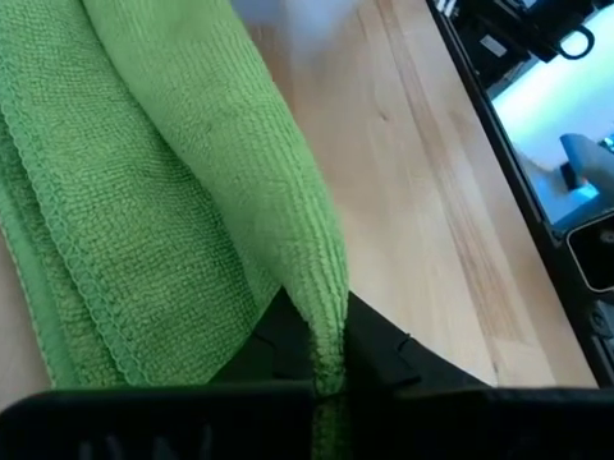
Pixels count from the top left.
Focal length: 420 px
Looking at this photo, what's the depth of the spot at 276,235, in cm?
10.0 centimetres.

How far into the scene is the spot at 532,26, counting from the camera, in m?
0.612 metres.

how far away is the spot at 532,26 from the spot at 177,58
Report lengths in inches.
25.5 inches.

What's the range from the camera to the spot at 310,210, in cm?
10.0 centimetres.

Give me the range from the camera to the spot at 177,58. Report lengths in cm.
12.8 centimetres.

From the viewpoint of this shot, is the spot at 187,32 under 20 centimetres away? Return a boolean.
True

